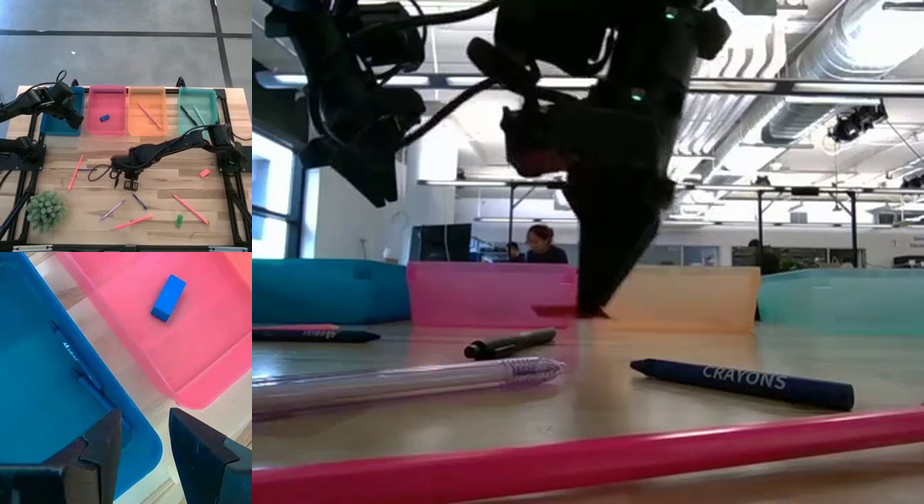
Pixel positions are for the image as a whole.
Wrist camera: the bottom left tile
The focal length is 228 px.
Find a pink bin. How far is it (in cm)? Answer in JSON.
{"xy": [239, 315], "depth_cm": 26.9}
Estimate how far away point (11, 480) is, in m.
0.04
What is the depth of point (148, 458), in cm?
19.4
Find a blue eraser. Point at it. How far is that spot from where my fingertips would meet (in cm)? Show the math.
Where the fingertips would meet: pixel (149, 419), depth ≈ 11.0 cm
Blue eraser: pixel (168, 298), depth ≈ 24.7 cm
Forward = object depth - fingertip depth = 24.7 - 11.0 = 13.7 cm
Right of the fingertips ≈ 3.4 cm
Down from the fingertips ≈ -10.8 cm
Total distance = sqrt(forward^2 + right^2 + down^2) = sqrt(13.7^2 + 3.4^2 + (-10.8)^2) = 17.8 cm
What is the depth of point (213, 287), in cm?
26.6
